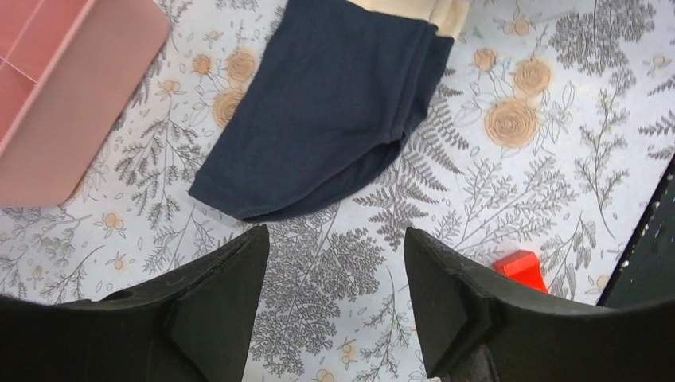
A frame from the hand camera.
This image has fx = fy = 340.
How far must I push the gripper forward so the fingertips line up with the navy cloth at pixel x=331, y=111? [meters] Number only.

0.156

